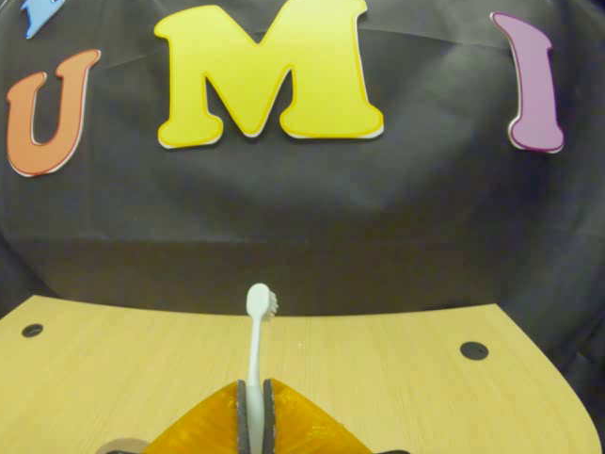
the spot at (61, 220) distance from lens ... 45.7cm
the spot at (465, 221) observed depth ... 45.3cm
range the spot at (61, 220) to the spot at (465, 221) ... 70.8cm
camera range to the spot at (150, 195) ... 44.4cm
the spot at (256, 127) z distance from camera ... 41.5cm
